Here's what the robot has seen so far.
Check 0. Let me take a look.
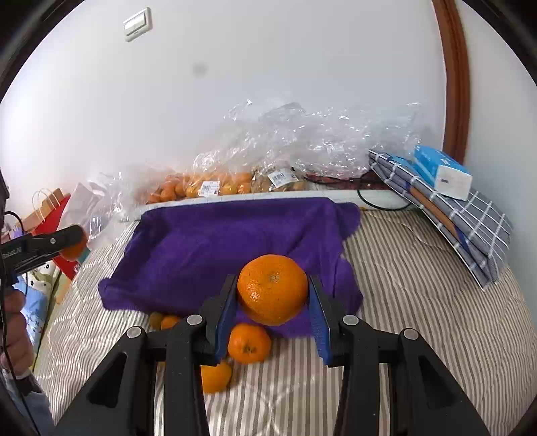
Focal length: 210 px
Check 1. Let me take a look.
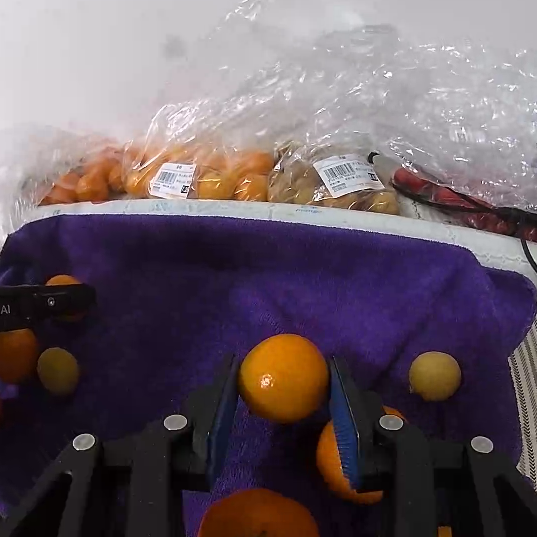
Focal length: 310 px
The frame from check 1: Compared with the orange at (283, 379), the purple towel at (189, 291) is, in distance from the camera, farther.
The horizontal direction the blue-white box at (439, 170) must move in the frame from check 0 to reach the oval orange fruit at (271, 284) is left.
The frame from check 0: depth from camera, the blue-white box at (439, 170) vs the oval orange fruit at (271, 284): farther
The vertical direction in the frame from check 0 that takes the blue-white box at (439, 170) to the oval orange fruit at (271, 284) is down.
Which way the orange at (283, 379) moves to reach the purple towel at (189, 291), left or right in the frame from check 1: left.
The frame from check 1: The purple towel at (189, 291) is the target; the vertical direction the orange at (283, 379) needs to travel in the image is up.
